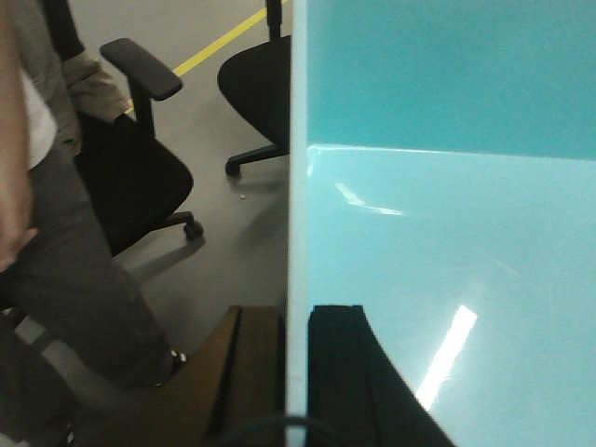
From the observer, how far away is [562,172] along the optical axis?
8.89 inches

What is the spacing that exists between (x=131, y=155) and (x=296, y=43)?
3.000 ft

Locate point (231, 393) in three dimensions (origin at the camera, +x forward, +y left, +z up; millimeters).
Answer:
(84, 10, -35)

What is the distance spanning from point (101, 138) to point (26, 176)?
45.3 cm

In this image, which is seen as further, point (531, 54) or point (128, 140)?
point (128, 140)

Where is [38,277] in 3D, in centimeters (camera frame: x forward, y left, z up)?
(70.5, 37.9, -11.3)

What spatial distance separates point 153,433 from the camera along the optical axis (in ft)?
0.23

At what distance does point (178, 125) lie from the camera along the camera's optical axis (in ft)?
5.28

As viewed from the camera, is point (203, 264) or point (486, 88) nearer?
point (486, 88)

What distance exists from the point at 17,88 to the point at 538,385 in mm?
611

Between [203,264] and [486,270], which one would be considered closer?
[486,270]

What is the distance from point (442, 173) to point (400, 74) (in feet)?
0.17

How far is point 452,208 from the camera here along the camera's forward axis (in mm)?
215

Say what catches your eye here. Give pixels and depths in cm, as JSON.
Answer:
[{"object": "blue bin", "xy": [447, 234], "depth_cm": 21.2}]

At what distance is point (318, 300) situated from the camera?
208 millimetres

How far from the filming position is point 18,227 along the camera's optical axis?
56.1 centimetres

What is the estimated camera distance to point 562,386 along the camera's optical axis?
195 mm

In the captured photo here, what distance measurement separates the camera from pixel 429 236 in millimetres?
211
